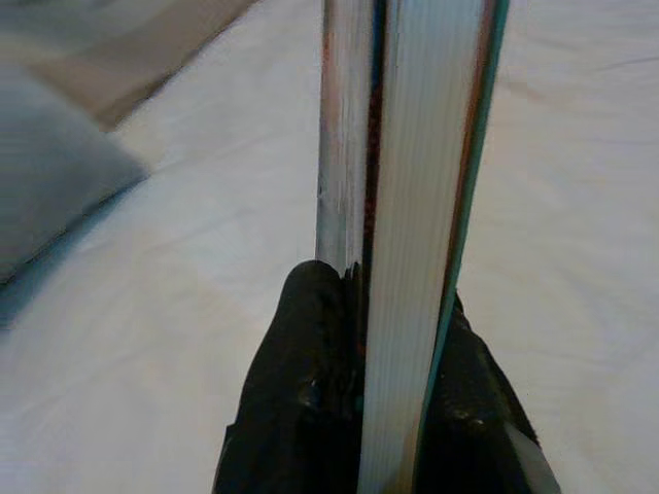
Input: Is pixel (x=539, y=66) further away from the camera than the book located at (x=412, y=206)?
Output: Yes
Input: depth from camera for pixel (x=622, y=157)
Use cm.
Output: The depth is 35 cm.
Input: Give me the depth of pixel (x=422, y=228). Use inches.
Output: I'd say 2 in.
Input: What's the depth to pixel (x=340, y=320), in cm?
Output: Close to 7 cm.
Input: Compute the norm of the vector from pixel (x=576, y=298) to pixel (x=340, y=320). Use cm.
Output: Estimated: 24 cm.
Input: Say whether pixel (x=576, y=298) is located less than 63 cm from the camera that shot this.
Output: Yes
